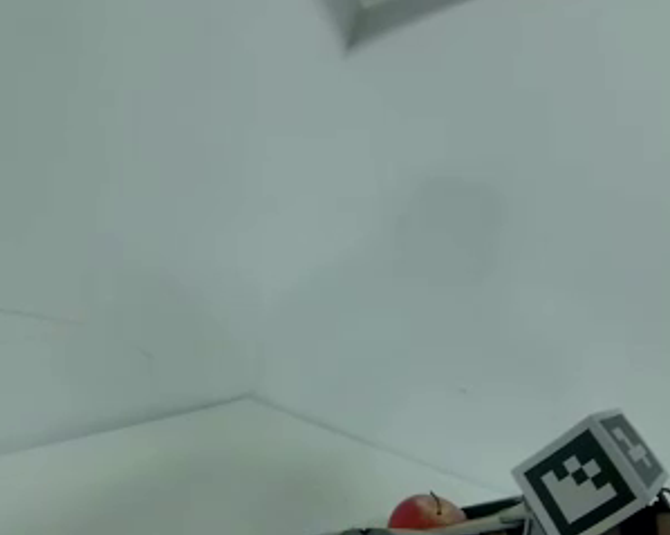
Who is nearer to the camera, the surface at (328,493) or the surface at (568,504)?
the surface at (568,504)

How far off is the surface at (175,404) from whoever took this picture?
about 19.7 inches

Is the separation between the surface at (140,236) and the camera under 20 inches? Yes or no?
yes

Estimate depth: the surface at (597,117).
about 22.3 inches

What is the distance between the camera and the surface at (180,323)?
about 19.6 inches

